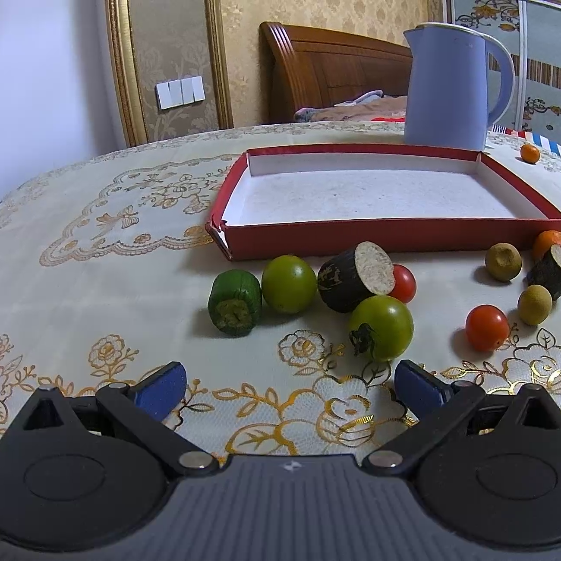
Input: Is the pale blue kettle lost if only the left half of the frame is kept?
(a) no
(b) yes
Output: b
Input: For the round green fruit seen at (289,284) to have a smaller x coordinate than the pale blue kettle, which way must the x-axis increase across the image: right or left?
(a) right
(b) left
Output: a
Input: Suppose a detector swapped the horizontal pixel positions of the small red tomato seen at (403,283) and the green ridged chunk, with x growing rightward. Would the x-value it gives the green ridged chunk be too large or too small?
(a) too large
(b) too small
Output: a
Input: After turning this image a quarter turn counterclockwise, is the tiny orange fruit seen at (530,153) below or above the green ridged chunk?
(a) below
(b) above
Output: b
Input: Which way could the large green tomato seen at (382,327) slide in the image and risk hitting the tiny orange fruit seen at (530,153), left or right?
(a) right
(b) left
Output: a
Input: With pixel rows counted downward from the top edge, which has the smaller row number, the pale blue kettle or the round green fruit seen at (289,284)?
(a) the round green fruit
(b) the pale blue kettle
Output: b
